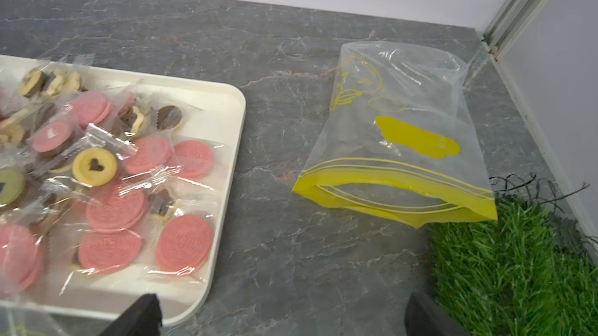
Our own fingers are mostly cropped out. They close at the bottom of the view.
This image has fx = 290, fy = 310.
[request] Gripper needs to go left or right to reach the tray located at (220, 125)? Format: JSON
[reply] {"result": "left"}
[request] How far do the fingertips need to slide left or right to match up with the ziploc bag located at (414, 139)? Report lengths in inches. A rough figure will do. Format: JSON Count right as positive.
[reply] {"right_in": 5}
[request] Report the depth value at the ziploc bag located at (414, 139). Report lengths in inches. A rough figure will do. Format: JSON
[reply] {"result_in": 10}
